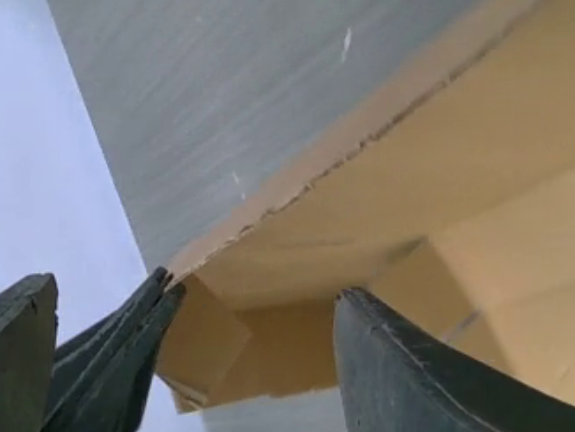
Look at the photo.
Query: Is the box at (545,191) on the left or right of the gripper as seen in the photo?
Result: right
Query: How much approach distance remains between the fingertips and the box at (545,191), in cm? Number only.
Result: 18
